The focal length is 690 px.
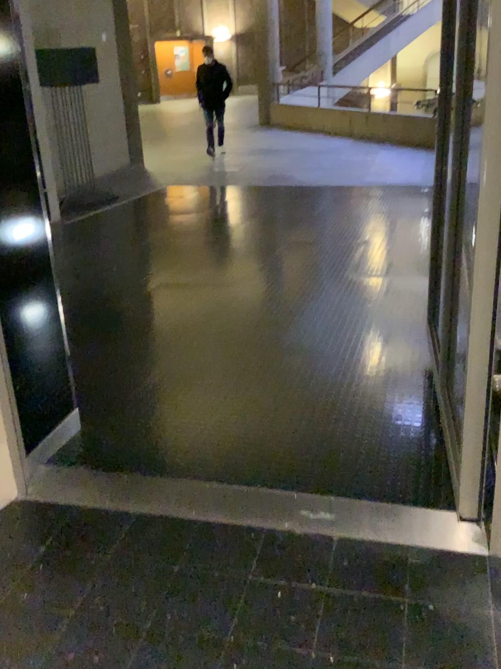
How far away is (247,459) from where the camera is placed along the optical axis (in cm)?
236

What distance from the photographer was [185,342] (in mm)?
3323

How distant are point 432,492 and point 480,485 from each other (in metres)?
0.24

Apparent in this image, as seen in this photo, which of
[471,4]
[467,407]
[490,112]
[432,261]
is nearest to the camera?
[490,112]

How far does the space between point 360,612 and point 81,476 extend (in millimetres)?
1024

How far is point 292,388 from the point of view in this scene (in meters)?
2.85

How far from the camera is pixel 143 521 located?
205cm

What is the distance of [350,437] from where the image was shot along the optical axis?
2.47 m

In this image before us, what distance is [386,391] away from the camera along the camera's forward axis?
9.12 feet

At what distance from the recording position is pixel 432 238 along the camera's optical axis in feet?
7.88

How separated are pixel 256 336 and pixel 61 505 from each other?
1435 millimetres

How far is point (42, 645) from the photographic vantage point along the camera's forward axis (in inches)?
65.1

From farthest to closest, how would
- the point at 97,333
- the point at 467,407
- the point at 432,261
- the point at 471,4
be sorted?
the point at 97,333 > the point at 432,261 > the point at 471,4 > the point at 467,407

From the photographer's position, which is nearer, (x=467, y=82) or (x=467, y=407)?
(x=467, y=407)

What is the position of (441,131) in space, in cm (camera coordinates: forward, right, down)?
(223, 63, -67)

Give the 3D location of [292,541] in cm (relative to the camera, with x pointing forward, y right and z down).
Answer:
(194, 12, 57)

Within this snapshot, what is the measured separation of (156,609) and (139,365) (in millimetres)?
1518

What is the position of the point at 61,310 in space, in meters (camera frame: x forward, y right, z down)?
(2.49, -0.68, -0.09)

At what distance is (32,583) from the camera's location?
6.02 ft

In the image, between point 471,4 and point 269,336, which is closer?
point 471,4

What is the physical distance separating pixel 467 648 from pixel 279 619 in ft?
1.41

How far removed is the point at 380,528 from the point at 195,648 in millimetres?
630

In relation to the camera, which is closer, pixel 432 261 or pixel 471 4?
pixel 471 4
